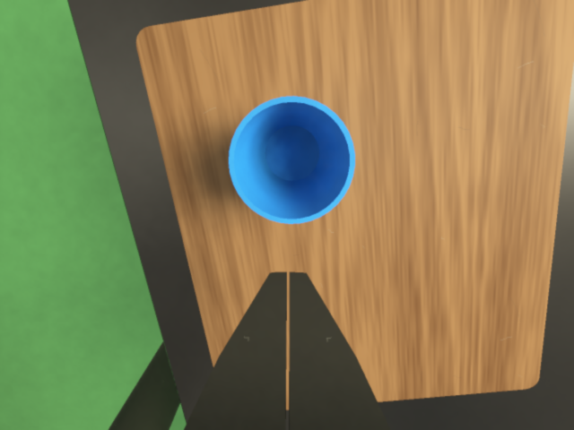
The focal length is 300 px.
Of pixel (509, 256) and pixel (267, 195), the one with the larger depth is pixel (509, 256).
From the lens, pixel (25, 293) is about one hundred thirty-six centimetres away.
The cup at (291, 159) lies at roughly twenty-five centimetres from the camera.
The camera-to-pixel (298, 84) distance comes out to twenty-four centimetres.
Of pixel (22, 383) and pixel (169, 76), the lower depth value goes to pixel (169, 76).
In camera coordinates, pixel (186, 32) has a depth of twenty-three centimetres.
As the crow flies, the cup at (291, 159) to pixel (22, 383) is two hundred three centimetres.
